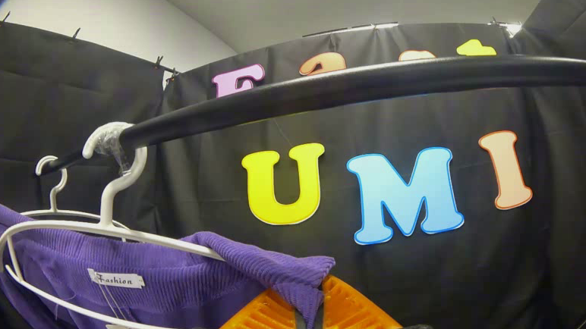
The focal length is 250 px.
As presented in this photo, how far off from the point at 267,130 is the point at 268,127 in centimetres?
1.4

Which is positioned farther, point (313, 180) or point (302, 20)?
point (302, 20)

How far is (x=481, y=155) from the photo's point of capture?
62.9cm

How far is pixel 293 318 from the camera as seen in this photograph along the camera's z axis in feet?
0.287

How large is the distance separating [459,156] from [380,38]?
658 mm

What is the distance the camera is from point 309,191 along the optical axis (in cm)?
80.4

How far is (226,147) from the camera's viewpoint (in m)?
0.978

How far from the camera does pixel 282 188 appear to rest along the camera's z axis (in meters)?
0.842

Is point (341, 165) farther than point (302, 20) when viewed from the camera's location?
No

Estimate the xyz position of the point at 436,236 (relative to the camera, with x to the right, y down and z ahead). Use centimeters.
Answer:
(43.5, 25.3, 62.3)

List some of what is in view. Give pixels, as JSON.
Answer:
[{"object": "white hanger", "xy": [107, 229]}, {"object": "black rail", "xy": [352, 90]}]

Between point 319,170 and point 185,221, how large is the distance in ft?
2.020

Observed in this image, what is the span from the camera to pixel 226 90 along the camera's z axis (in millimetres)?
1054

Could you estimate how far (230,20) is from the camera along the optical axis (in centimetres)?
206.7

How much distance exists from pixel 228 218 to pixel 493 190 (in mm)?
948

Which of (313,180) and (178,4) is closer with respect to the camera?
(313,180)

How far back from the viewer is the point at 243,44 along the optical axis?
8.301ft

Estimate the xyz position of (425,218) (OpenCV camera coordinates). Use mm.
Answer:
(398, 190, 644)
